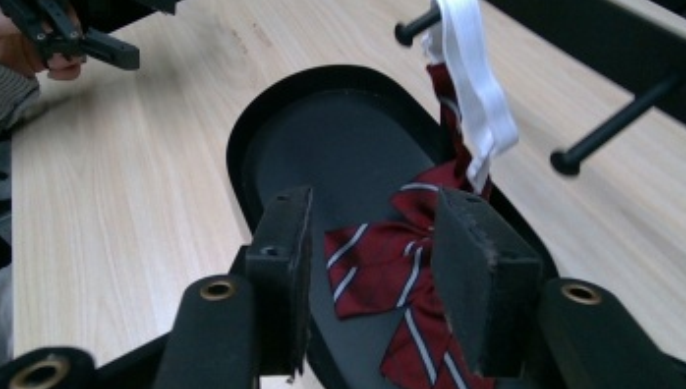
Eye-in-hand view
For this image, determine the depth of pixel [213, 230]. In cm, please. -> 33.6 centimeters
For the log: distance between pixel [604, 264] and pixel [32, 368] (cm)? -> 29.4 centimeters
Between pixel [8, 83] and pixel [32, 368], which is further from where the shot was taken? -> pixel [8, 83]
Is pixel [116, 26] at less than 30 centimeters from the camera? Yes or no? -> no
